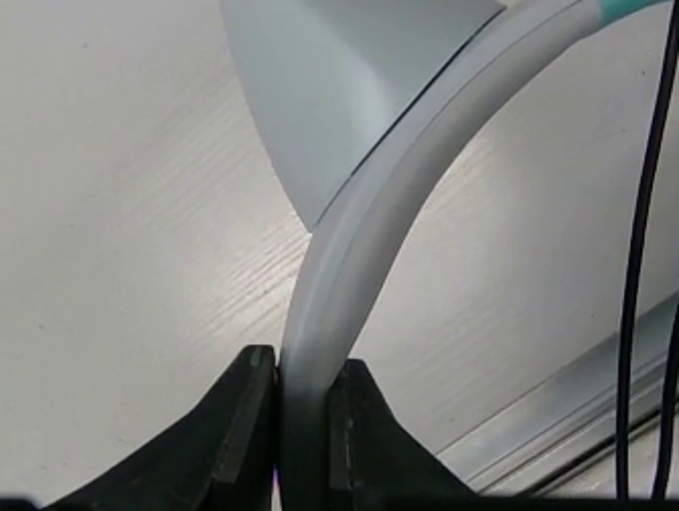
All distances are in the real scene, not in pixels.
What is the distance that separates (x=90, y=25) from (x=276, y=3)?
0.288 metres

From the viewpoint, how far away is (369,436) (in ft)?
0.327

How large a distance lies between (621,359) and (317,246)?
0.258 meters

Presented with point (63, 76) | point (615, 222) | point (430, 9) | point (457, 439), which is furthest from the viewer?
point (63, 76)

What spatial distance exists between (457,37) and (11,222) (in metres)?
0.347

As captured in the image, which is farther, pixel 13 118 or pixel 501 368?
pixel 13 118

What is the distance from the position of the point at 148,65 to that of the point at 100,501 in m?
0.335

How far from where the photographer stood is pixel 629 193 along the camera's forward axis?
1.110 feet

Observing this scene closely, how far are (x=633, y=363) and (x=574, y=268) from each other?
0.049 meters

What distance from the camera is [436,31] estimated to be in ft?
0.418

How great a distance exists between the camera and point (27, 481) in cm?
43.7

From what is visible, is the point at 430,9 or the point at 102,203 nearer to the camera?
the point at 430,9

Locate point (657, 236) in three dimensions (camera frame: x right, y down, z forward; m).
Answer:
(0.135, -0.008, 0.338)

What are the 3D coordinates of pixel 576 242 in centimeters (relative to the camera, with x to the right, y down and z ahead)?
(10.3, -0.5, 34.7)

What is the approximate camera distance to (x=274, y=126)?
5.46 inches

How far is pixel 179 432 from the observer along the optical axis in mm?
101

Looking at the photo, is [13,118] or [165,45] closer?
[165,45]

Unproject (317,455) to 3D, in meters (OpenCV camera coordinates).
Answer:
(-0.004, 0.032, 0.126)

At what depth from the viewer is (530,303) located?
1.165 ft

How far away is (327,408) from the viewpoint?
123 mm

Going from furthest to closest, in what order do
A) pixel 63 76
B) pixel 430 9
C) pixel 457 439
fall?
1. pixel 63 76
2. pixel 457 439
3. pixel 430 9

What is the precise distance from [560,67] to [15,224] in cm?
28.1

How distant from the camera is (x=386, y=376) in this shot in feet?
1.236
